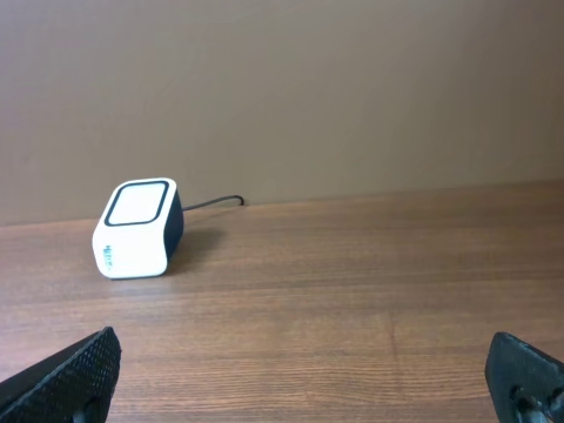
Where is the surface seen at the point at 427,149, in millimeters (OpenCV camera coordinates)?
(230, -97, 588)

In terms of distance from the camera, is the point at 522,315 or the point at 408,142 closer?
the point at 522,315

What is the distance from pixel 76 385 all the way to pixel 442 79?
581 millimetres

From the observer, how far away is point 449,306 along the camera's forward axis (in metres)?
0.367

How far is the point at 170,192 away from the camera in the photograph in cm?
51.9

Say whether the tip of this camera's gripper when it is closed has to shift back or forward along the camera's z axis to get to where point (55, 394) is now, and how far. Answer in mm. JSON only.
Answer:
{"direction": "back", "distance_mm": 21}

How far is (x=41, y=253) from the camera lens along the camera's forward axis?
0.588 metres

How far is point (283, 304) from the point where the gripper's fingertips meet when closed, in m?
0.315

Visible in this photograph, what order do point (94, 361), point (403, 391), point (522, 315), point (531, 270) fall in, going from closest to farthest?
point (94, 361), point (403, 391), point (522, 315), point (531, 270)

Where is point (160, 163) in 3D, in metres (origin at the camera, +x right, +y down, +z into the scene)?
(-0.196, -0.078, 0.630)

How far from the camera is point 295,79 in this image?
55.4cm

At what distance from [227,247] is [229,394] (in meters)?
0.243

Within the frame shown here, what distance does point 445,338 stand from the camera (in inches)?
12.99

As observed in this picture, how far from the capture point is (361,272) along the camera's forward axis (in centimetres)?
43.8

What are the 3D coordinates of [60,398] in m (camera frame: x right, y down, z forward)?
(-0.042, 0.036, 0.075)

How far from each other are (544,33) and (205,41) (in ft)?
1.546

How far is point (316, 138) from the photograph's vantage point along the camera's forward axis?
592 millimetres

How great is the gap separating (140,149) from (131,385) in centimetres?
39.3

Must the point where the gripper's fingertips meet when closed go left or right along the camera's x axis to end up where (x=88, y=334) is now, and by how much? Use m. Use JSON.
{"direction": "left", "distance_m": 0.204}

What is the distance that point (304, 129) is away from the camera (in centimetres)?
58.7

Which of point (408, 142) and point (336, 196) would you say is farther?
point (336, 196)

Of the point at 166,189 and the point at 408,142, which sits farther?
the point at 408,142

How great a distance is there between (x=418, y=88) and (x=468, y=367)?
39.7cm

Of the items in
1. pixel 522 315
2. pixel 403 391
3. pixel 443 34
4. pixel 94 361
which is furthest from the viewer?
pixel 443 34

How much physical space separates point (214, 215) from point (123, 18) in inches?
12.13

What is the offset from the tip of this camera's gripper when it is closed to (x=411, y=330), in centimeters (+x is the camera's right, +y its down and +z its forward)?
(11.5, 7.5, 25.0)

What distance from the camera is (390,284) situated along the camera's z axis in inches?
16.14
